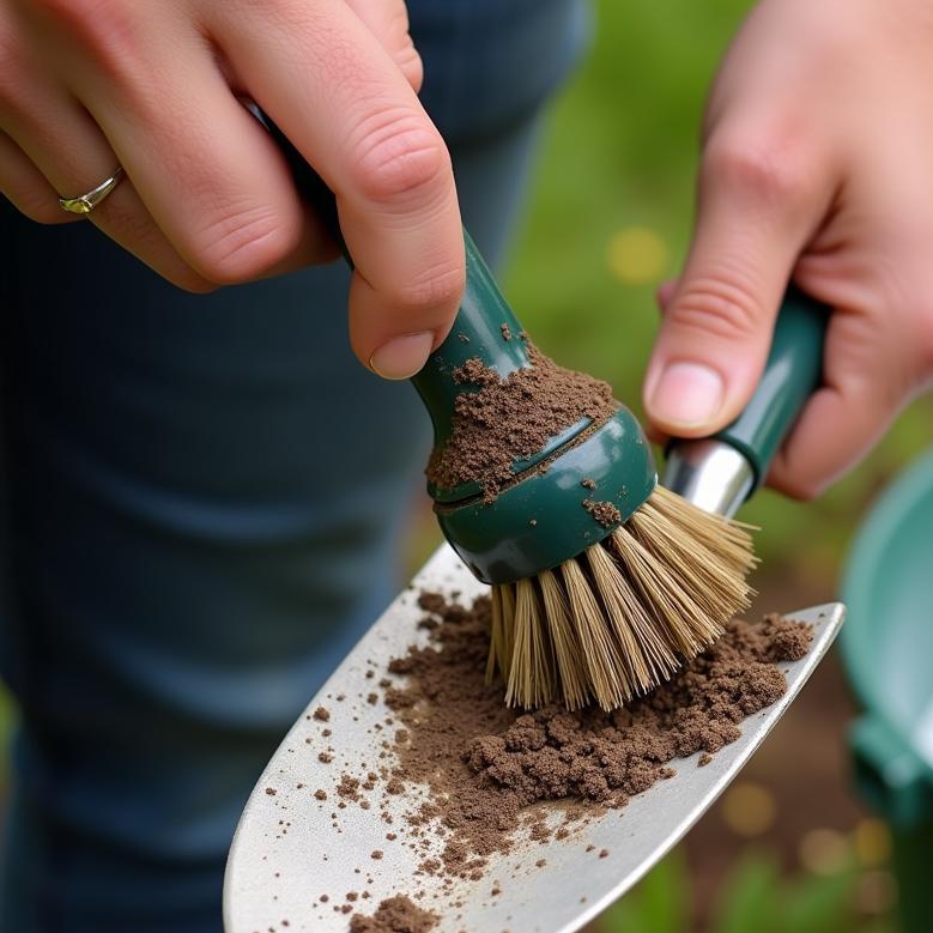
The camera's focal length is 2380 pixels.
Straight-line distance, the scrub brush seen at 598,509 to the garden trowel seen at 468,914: 8 cm.
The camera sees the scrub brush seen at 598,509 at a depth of 47 cm.
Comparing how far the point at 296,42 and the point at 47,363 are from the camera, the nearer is the point at 296,42.
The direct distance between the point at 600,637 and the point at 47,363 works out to 16 cm.
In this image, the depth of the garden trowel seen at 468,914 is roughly 46 cm.
